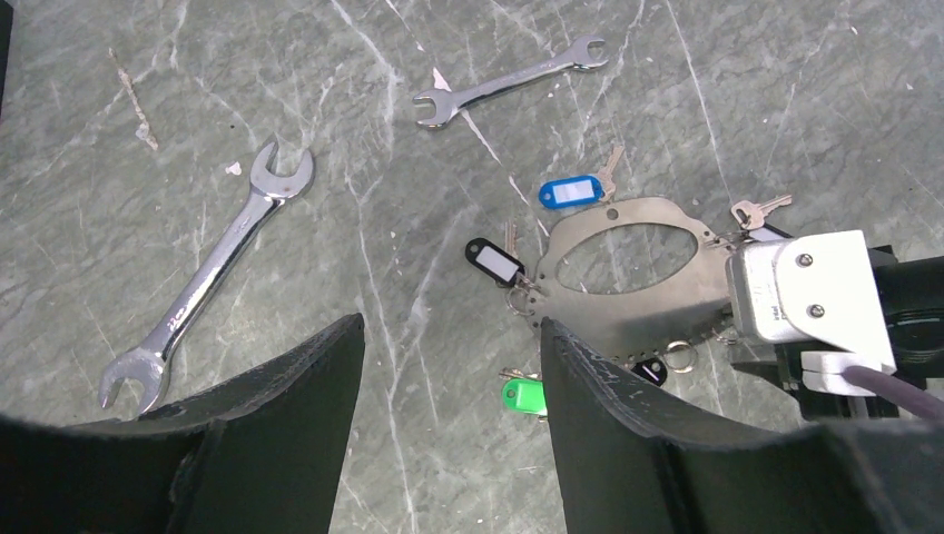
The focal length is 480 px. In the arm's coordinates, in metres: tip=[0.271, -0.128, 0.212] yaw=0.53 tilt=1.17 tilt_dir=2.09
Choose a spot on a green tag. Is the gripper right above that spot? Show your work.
Green tag: at (521, 396)
Spot straight below the gripper: (453, 373)
Offset right in the image: about 0.047 m
Offset up in the image: about -0.016 m
Image right, in the arm's axes = (cos(yaw), sin(yaw)) = (cos(0.53), sin(0.53)) = (0.863, 0.506)
Image up, in the arm's axes = (-sin(yaw), cos(yaw)) = (-0.506, 0.863)
Move = offset right * image right + offset up * image up = 0.047 * (0.863, 0.506) + (-0.016) * (-0.506, 0.863) = (0.049, 0.010) m
New position = tip + move = (0.271, -0.128) + (0.049, 0.010) = (0.320, -0.118) m
Distance to move = sqrt(0.049^2 + 0.010^2) = 0.050 m
Lined up (within 0.02 m)? 0.050 >= 0.02, so no
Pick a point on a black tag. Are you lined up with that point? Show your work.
Black tag: at (493, 263)
Spot straight below the gripper: (453, 373)
Offset right in the image: about 0.027 m
Offset up in the image: about 0.079 m
Image right, in the arm's axes = (cos(yaw), sin(yaw)) = (cos(0.53), sin(0.53)) = (0.863, 0.506)
Image up, in the arm's axes = (-sin(yaw), cos(yaw)) = (-0.506, 0.863)
Move = offset right * image right + offset up * image up = 0.027 * (0.863, 0.506) + 0.079 * (-0.506, 0.863) = (-0.017, 0.082) m
New position = tip + move = (0.271, -0.128) + (-0.017, 0.082) = (0.254, -0.046) m
Distance to move = sqrt((-0.017)^2 + 0.082^2) = 0.084 m
Lined up (within 0.02 m)? 0.084 >= 0.02, so no
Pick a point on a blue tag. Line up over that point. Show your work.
Blue tag: at (570, 191)
Spot straight below the gripper: (453, 373)
Offset right in the image: about 0.086 m
Offset up in the image: about 0.136 m
Image right, in the arm's axes = (cos(yaw), sin(yaw)) = (cos(0.53), sin(0.53)) = (0.863, 0.506)
Image up, in the arm's axes = (-sin(yaw), cos(yaw)) = (-0.506, 0.863)
Move = offset right * image right + offset up * image up = 0.086 * (0.863, 0.506) + 0.136 * (-0.506, 0.863) = (0.005, 0.161) m
New position = tip + move = (0.271, -0.128) + (0.005, 0.161) = (0.276, 0.033) m
Distance to move = sqrt(0.005^2 + 0.161^2) = 0.161 m
Lined up before the move (within 0.02 m)? 0.161 >= 0.02, so no
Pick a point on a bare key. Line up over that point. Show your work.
Bare key: at (760, 211)
Spot straight below the gripper: (453, 373)
Offset right in the image: about 0.238 m
Offset up in the image: about 0.125 m
Image right, in the arm's axes = (cos(yaw), sin(yaw)) = (cos(0.53), sin(0.53)) = (0.863, 0.506)
Image up, in the arm's axes = (-sin(yaw), cos(yaw)) = (-0.506, 0.863)
Move = offset right * image right + offset up * image up = 0.238 * (0.863, 0.506) + 0.125 * (-0.506, 0.863) = (0.142, 0.228) m
New position = tip + move = (0.271, -0.128) + (0.142, 0.228) = (0.413, 0.100) m
Distance to move = sqrt(0.142^2 + 0.228^2) = 0.269 m
Lined up before the move (within 0.02 m)? 0.269 >= 0.02, so no
